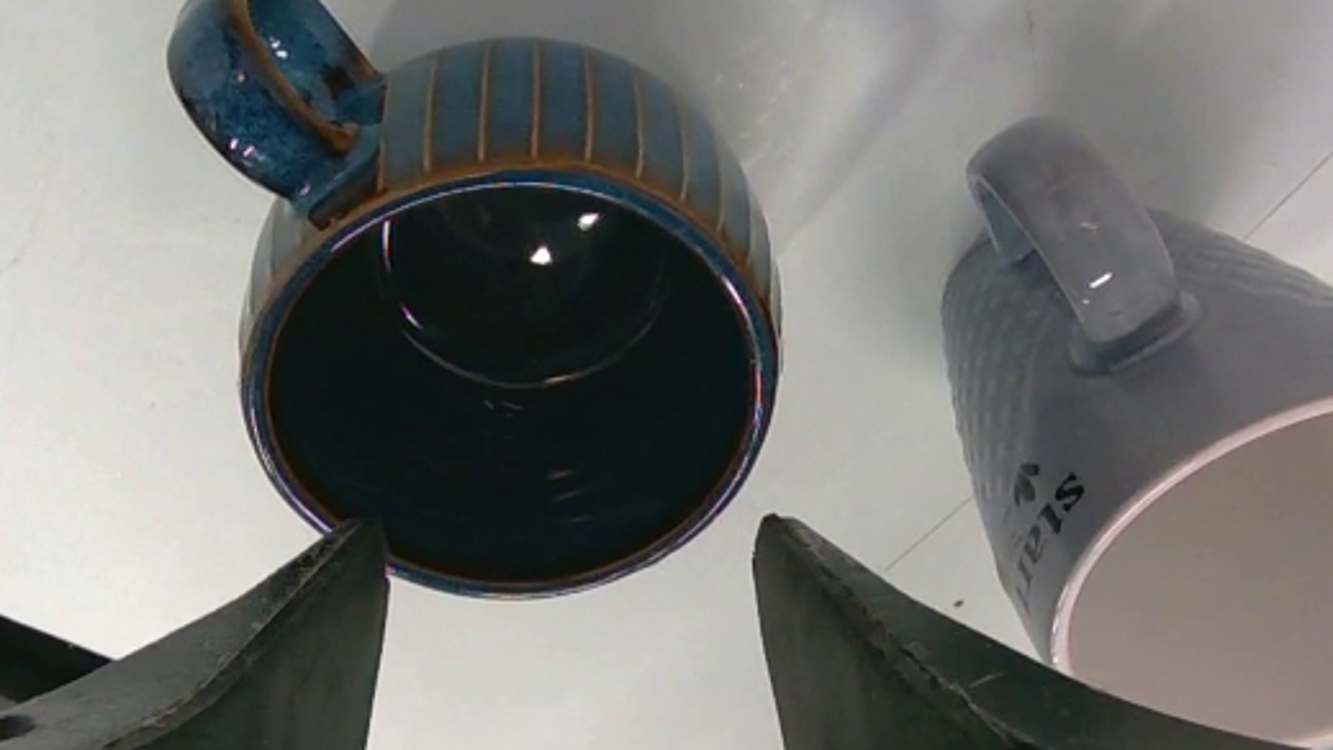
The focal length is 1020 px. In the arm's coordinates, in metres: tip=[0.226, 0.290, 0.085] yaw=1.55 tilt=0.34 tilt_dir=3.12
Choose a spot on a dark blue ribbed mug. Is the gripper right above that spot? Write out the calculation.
Dark blue ribbed mug: pixel (517, 317)
Going straight down, the gripper lands at: (560, 338)
Offset right in the picture ≈ -0.009 m
Offset up in the picture ≈ 0.004 m
Picture right, in the arm's axes = (cos(yaw), sin(yaw)) = (cos(1.55), sin(1.55)) = (0.021, 1.000)
Picture up, in the arm's axes = (-sin(yaw), cos(yaw)) = (-1.000, 0.021)
Move = offset right * picture right + offset up * picture up = -0.009 * (0.021, 1.000) + 0.004 * (-1.000, 0.021) = (-0.004, -0.009) m
Goal = tip + move = (0.226, 0.290) + (-0.004, -0.009) = (0.222, 0.281) m
Length of the move = sqrt((-0.004)^2 + (-0.009)^2) = 0.010 m
Lined up (within 0.02 m)? 0.010 < 0.02, so yes
